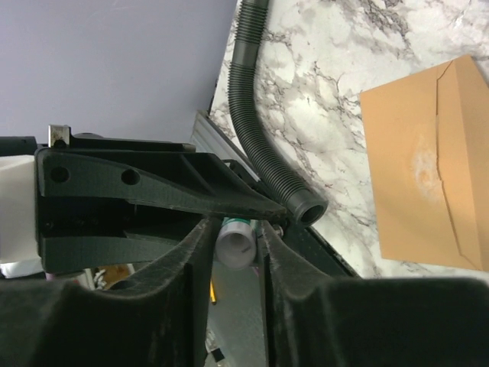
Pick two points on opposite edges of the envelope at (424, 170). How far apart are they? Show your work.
Physical span: about 22.0 cm
Edge pixels: (424, 70), (424, 262)
Span in pixels = 262 - 70 = 192 px
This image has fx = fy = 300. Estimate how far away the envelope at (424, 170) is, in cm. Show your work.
Distance = focal length * physical span / span in pixels = 300 * 22.0 / 192 = 34.4 cm
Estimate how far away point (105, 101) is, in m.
0.618
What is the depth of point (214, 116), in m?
0.700
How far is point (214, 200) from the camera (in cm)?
15.3
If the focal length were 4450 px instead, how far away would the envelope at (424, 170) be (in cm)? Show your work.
Distance = focal length * physical span / span in pixels = 4450 * 22.0 / 192 = 509.9 cm
